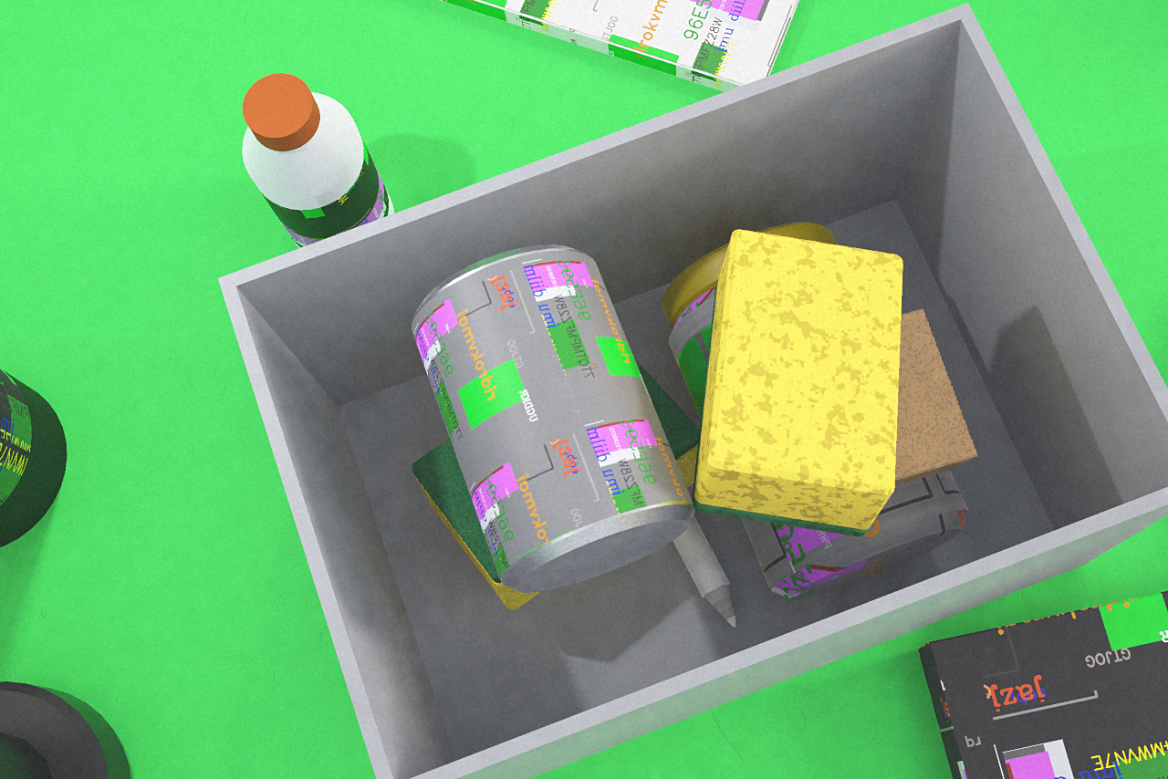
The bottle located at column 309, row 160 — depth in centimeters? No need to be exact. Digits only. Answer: 62
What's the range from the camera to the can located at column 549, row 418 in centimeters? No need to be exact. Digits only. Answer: 49
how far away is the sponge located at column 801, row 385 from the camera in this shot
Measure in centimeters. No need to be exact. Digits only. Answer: 50
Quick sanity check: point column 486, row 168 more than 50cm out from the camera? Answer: yes
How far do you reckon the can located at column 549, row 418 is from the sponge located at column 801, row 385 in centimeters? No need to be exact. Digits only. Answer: 9
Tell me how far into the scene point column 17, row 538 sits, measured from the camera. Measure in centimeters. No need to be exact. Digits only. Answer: 69
